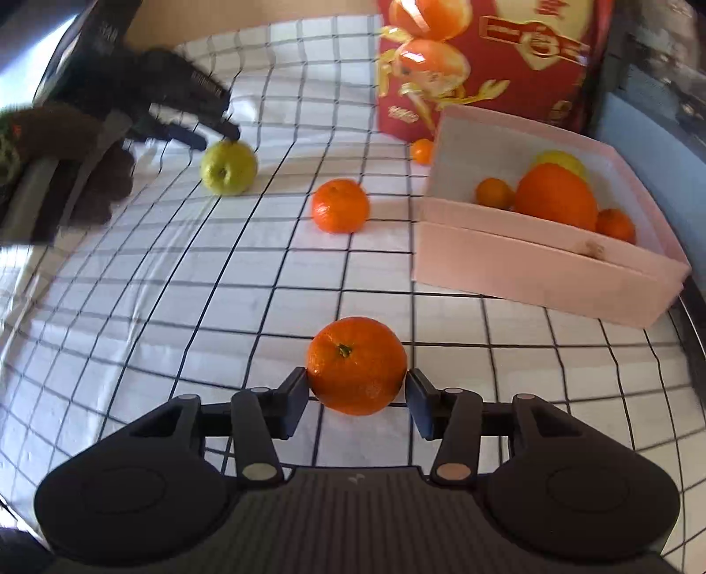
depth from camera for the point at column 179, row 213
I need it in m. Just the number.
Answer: 0.297
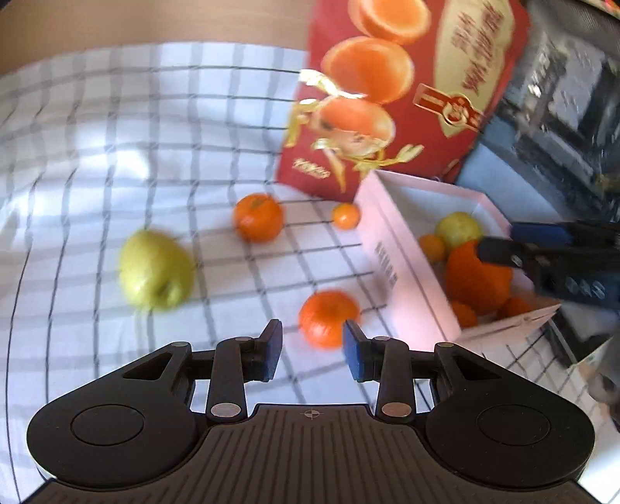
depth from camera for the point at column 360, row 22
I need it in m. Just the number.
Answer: 0.206
